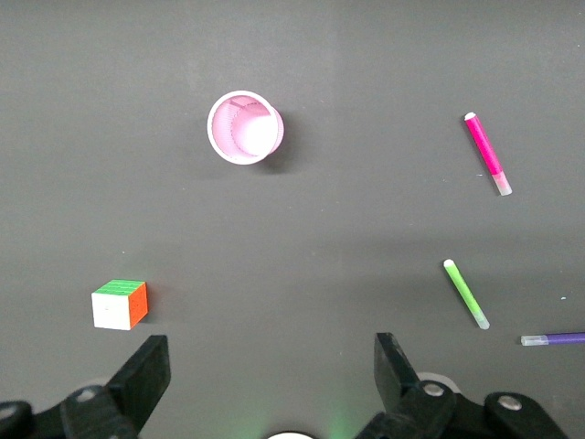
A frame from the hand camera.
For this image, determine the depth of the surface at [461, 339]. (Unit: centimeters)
58.2 centimeters

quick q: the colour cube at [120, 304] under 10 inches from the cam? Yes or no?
no

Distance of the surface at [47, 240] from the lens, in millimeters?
606 millimeters

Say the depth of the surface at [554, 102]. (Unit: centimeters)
49.0 centimeters

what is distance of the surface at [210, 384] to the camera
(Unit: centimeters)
64.5 centimeters

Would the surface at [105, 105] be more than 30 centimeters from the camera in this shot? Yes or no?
yes

